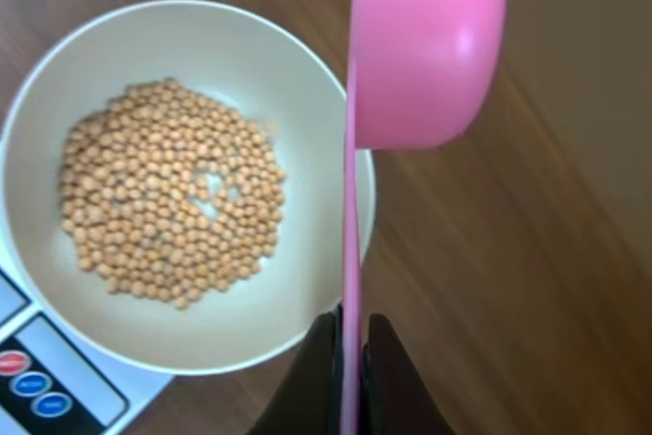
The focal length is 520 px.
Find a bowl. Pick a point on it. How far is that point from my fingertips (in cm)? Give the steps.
Where the fingertips would meet: pixel (351, 339), depth ≈ 9.5 cm
Bowl: pixel (199, 42), depth ≈ 26.3 cm
Ahead = object depth - fingertip depth = 26.3 - 9.5 = 16.8 cm
Right of the fingertips ≈ -7.7 cm
Down from the fingertips ≈ -8.8 cm
Distance = √(ahead² + right² + down²) = √(16.8² + (-7.7)² + (-8.8)²) = 20.5 cm
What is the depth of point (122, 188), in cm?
26.6
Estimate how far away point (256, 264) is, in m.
0.295
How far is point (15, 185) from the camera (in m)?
0.202
